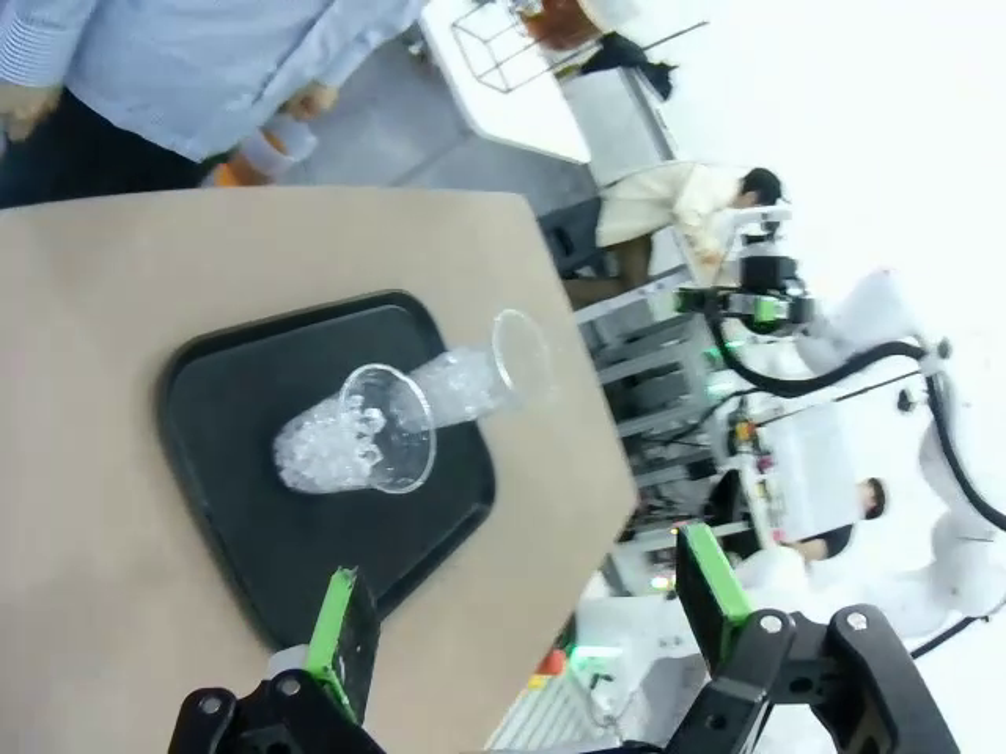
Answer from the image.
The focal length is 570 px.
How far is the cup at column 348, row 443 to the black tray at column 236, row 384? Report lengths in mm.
approx 123 millimeters
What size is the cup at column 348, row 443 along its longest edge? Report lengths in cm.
Around 11.7 centimeters long.
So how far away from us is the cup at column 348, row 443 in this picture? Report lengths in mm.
Roughly 360 millimeters.
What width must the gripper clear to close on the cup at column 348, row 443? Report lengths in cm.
Probably around 8.2 centimeters.
